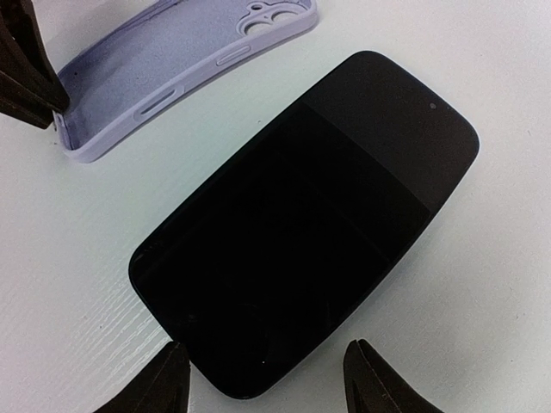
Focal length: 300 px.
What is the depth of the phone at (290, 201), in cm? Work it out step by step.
True size ≈ 7.2 cm
Edges: (240, 149), (374, 289)
Size in pixels = sqrt((374 - 240)^2 + (289 - 149)^2) = 194 px
Distance = focal length * true size / size in pixels = 300 * 7.2 / 194 = 11.1 cm
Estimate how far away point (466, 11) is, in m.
0.141
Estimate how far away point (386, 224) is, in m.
0.099
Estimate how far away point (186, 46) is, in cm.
14.0
